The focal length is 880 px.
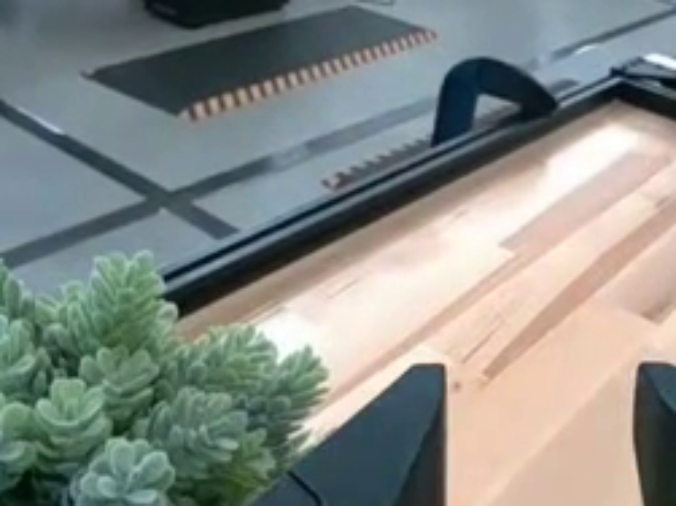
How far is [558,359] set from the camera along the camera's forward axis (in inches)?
17.71

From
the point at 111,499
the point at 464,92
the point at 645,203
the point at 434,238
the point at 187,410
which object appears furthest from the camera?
the point at 464,92

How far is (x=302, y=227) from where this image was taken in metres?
0.520

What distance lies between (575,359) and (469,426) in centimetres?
8.4

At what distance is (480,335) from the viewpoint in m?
0.464

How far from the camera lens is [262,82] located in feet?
10.521

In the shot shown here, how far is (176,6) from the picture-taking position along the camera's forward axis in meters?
3.631

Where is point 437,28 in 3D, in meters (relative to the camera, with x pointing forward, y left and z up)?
(3.927, -0.460, 1.018)

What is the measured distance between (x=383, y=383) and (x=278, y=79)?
2917 mm

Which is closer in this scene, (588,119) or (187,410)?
(187,410)

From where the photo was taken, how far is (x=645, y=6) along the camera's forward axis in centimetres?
463.4

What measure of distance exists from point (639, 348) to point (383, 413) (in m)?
0.407

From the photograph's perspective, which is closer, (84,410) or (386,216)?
(84,410)

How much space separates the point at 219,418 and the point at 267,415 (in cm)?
4.1

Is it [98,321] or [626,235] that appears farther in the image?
[626,235]

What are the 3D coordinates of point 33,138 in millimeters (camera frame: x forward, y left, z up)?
(2649, 854, 328)

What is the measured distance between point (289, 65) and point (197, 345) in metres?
3.224

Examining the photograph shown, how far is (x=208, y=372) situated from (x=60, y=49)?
3.254 meters

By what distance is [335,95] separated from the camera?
10.333ft

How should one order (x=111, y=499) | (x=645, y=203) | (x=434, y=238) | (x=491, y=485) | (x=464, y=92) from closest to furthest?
(x=111, y=499)
(x=491, y=485)
(x=434, y=238)
(x=645, y=203)
(x=464, y=92)

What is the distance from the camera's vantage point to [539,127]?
27.55 inches

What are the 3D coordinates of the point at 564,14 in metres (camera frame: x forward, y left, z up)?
(4.311, -1.152, 1.213)

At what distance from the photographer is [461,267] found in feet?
1.708
